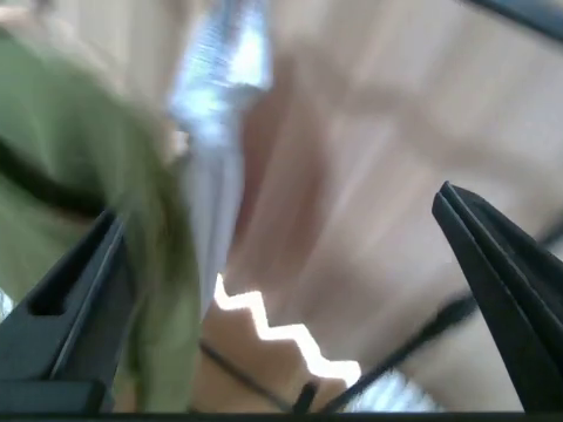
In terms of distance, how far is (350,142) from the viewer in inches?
28.66

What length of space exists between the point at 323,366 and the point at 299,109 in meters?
0.827

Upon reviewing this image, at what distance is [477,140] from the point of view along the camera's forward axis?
625 mm

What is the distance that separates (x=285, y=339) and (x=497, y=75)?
938 mm

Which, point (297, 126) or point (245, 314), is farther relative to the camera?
point (245, 314)

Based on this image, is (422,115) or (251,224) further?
(251,224)

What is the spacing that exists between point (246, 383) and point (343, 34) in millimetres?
945

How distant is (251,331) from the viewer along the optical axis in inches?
47.27

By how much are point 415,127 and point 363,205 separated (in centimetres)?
21.7

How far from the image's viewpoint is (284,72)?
68.3cm

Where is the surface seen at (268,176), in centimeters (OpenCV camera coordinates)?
(-3.1, -7.9, 87.8)

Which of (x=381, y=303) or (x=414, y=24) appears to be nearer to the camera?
(x=414, y=24)

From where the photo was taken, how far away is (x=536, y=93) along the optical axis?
21.47 inches

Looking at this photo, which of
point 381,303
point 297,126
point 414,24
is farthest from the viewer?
point 381,303

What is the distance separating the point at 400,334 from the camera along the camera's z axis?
3.468ft

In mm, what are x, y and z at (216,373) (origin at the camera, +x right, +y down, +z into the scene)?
(-187, 466, 1098)

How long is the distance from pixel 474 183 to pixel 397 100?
20.1 centimetres

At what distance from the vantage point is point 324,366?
1.196 m

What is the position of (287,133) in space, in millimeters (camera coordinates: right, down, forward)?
(13, -156, 770)

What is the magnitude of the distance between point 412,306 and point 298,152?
1.618ft

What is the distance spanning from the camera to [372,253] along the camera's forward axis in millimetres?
902

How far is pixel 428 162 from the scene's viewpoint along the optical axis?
2.259 feet

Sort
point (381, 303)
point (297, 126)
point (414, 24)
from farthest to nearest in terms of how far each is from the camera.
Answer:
1. point (381, 303)
2. point (297, 126)
3. point (414, 24)
